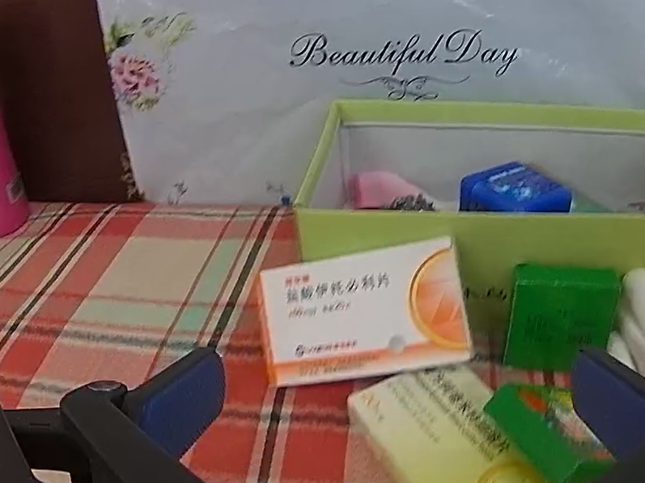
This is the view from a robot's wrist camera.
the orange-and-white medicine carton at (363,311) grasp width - 6.6 cm.
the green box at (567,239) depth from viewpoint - 32.3 cm.
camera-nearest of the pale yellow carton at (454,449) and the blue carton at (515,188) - The pale yellow carton.
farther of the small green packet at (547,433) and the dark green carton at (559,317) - The dark green carton.
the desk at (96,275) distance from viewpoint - 41.3 cm.
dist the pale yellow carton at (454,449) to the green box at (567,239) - 13.0 cm.
